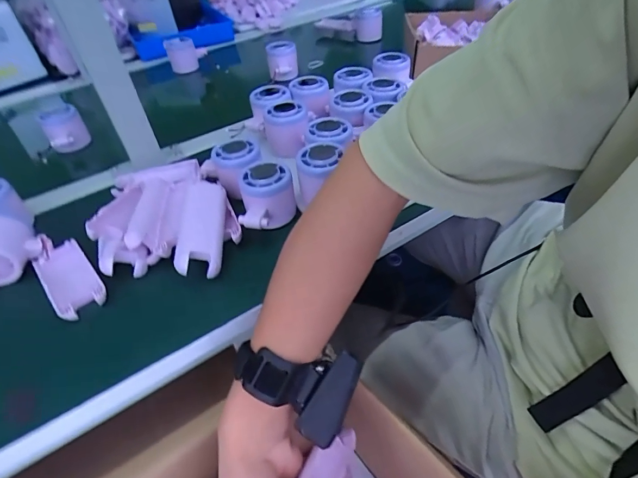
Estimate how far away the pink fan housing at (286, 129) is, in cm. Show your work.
Opposite edges: (287, 100), (287, 158)
Actual span: about 7.5 cm
Span in pixels = 158 - 100 = 58 px
Focal length: about 380 px
Depth = focal length * actual span / span in pixels = 380 * 7.5 / 58 = 49.1 cm
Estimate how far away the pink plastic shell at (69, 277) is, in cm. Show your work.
Opposite edges: (40, 235), (85, 305)
Actual span: about 8.1 cm
Span in pixels = sqrt((85 - 40)^2 + (305 - 235)^2) = 83 px
Depth = focal length * actual span / span in pixels = 380 * 8.1 / 83 = 37.1 cm
